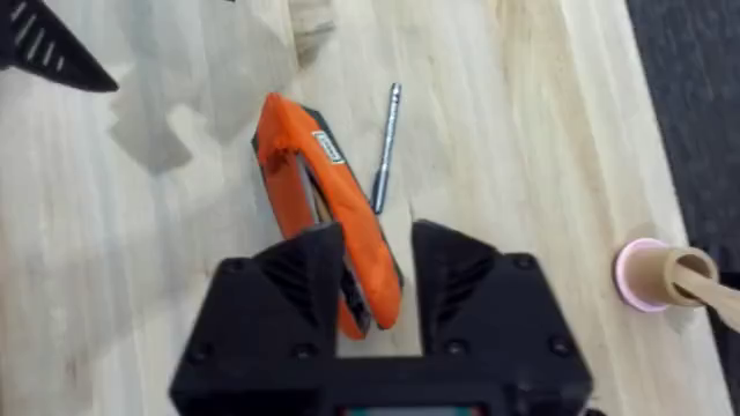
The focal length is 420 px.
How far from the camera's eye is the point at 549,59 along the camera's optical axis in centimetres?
49.2

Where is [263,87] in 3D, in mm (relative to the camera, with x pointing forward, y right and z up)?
(439, -116, 119)

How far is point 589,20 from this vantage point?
19.97 inches

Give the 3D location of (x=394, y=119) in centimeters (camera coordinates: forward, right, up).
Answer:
(44.9, 2.1, 8.8)

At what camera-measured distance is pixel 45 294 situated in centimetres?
38.5

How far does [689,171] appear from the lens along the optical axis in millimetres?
1459

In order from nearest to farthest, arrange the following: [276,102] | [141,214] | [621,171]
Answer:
[276,102], [141,214], [621,171]

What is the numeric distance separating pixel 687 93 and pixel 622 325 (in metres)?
1.436

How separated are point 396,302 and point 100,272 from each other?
0.277 meters

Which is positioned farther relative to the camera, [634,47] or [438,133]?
[634,47]

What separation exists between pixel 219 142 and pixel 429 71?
0.237 m

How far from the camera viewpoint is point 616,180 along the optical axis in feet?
1.585

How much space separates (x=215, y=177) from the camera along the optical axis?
0.420 meters

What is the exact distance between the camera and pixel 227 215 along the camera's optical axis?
0.417 metres

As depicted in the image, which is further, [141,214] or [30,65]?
[141,214]

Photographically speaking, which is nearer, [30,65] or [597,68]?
[30,65]

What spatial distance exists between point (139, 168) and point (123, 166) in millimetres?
15

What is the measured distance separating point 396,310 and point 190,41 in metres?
0.340

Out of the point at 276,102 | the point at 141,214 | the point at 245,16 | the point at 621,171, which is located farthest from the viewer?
the point at 621,171

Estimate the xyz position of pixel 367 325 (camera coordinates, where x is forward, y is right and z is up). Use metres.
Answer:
(0.356, -0.006, -0.104)

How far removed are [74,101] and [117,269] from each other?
170 mm

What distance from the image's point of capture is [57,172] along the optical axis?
40.0 centimetres

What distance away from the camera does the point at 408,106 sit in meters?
0.459
